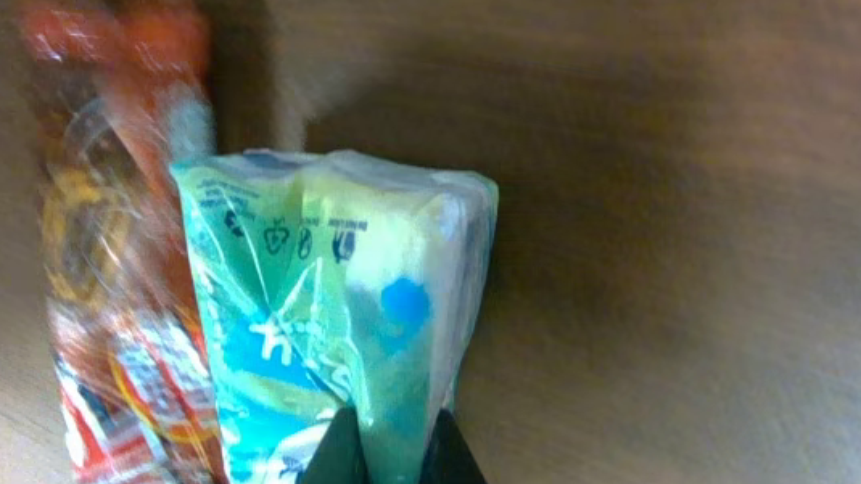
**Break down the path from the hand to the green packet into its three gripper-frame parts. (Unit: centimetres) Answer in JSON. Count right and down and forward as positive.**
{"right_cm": -0.8, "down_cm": -4.1, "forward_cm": -0.3}

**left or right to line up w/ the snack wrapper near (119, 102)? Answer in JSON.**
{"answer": "left"}

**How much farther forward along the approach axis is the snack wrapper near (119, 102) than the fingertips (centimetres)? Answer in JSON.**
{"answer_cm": 3.2}

